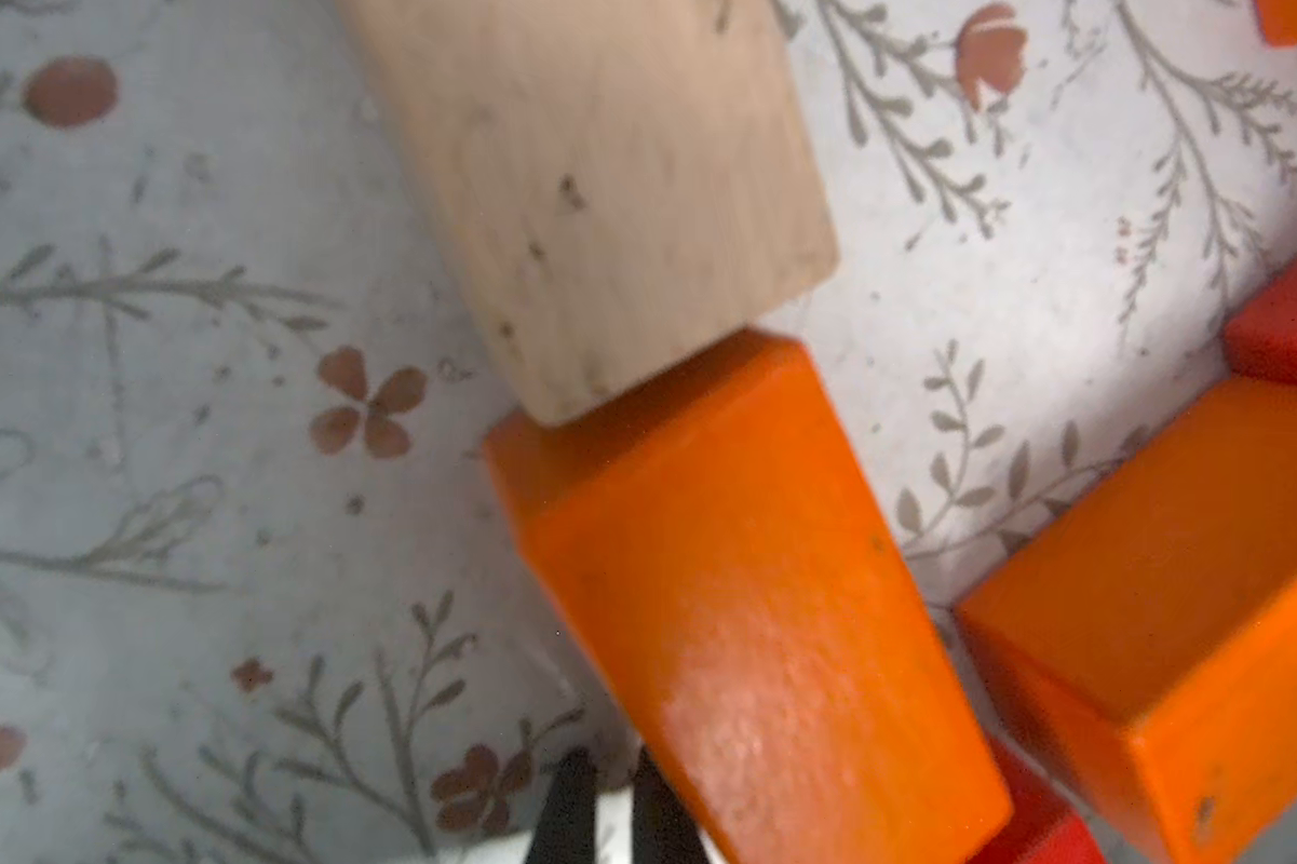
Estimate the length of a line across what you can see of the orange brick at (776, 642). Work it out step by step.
Real span ≈ 2.9 cm
Opposite edges: (627, 713), (910, 580)
Span in the image = √((910 - 627)² + (713 - 580)²) = 313 px
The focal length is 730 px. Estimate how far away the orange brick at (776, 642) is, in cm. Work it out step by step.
Depth = focal length × real span / span in the image = 730 × 2.9 / 313 = 6.8 cm
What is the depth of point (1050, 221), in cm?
10.2
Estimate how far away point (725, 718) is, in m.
0.066
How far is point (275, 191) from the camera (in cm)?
7.4
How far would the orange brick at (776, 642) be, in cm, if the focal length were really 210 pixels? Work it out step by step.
Depth = focal length × real span / span in the image = 210 × 2.9 / 313 = 1.9 cm
